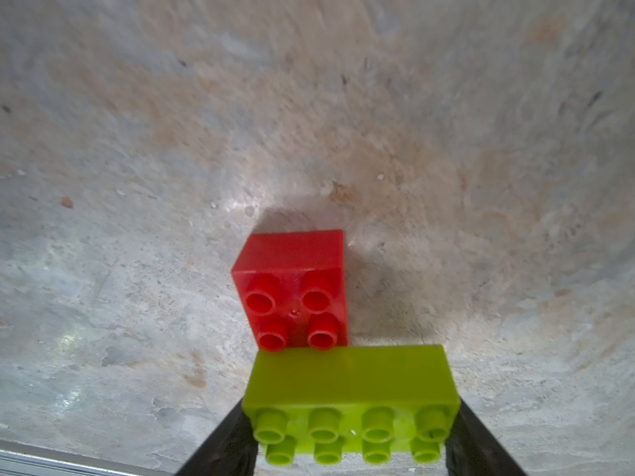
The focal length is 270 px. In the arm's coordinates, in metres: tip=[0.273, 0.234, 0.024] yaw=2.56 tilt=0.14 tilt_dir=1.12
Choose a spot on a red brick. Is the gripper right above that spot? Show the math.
Red brick: pixel (294, 288)
Going straight down, the gripper lands at: (347, 404)
Offset right in the picture: about -0.015 m
Offset up in the picture: about 0.046 m
Picture right, in the arm's axes = (cos(yaw), sin(yaw)) = (cos(2.56), sin(2.56)) = (-0.836, 0.549)
Picture up, in the arm's axes = (-sin(yaw), cos(yaw)) = (-0.549, -0.836)
Move = offset right * picture right + offset up * picture up = -0.015 * (-0.836, 0.549) + 0.046 * (-0.549, -0.836) = (-0.013, -0.047) m
Goal = tip + move = (0.273, 0.234) + (-0.013, -0.047) = (0.260, 0.187) m
Length of the move = sqrt((-0.013)^2 + (-0.047)^2) = 0.049 m
Lined up (within 0.02 m)? 0.049 >= 0.02, so no
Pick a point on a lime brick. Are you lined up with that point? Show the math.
Lime brick: pixel (349, 383)
Going straight down, the gripper lands at: (347, 404)
Offset right in the picture: about 0.001 m
Offset up in the picture: about 0.021 m
Picture right, in the arm's axes = (cos(yaw), sin(yaw)) = (cos(2.56), sin(2.56)) = (-0.836, 0.549)
Picture up, in the arm's axes = (-sin(yaw), cos(yaw)) = (-0.549, -0.836)
Move = offset right * picture right + offset up * picture up = 0.001 * (-0.836, 0.549) + 0.021 * (-0.549, -0.836) = (-0.012, -0.017) m
Goal = tip + move = (0.273, 0.234) + (-0.012, -0.017) = (0.261, 0.217) m
Length of the move = sqrt((-0.012)^2 + (-0.017)^2) = 0.021 m
Lined up (within 0.02 m)? 0.021 >= 0.02, so no
